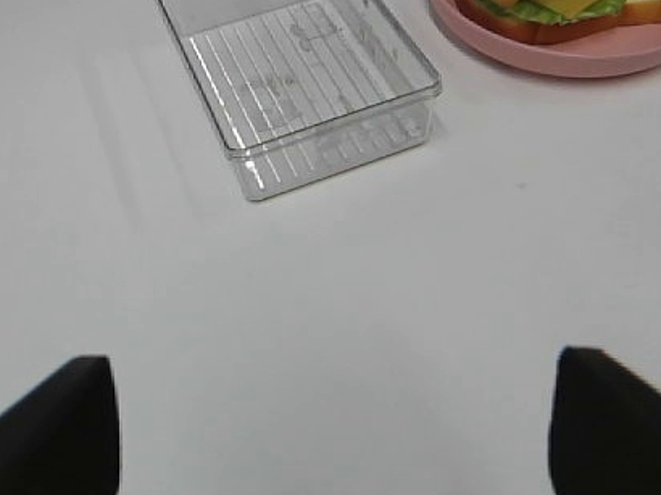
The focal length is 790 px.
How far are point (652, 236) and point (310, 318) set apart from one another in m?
0.193

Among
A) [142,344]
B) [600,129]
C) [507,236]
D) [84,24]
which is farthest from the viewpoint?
[84,24]

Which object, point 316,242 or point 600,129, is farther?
point 600,129

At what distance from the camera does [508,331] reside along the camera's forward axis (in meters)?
0.410

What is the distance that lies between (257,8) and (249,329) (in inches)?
10.69

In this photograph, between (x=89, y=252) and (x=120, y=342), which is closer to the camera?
(x=120, y=342)

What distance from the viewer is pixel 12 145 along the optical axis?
513mm

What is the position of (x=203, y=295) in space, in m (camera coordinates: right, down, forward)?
(-0.069, 0.026, 0.434)

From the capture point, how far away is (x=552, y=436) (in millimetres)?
122

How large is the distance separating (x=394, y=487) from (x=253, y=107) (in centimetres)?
26.6

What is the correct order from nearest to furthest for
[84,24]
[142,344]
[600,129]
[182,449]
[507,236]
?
1. [182,449]
2. [142,344]
3. [507,236]
4. [600,129]
5. [84,24]

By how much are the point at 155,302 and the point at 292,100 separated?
17.1 centimetres

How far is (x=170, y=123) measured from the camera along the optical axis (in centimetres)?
51.7

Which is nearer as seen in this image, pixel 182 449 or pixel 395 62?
pixel 182 449

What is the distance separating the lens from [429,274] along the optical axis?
0.434 m

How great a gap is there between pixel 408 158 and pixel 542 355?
5.87 inches

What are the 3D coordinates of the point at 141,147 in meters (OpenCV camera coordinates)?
(-0.121, -0.064, 0.505)

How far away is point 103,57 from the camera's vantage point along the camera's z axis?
0.562 metres

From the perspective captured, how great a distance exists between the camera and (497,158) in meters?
0.481

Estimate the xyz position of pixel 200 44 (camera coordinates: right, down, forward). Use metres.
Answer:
(-0.094, -0.146, 0.566)

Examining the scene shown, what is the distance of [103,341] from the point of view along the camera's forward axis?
421 millimetres

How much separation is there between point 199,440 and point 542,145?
26.6cm

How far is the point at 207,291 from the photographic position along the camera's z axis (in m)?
0.436
